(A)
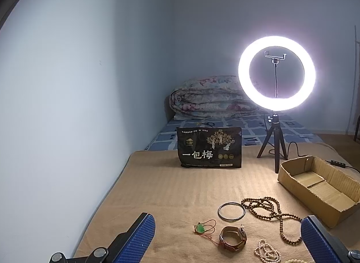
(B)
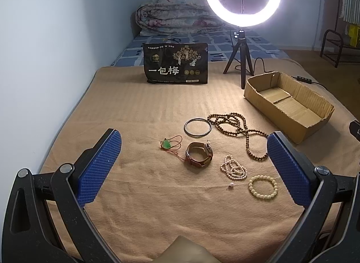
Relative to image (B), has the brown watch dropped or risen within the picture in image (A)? dropped
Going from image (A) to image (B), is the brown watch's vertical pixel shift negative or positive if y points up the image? positive
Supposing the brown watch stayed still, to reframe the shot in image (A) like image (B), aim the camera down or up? down
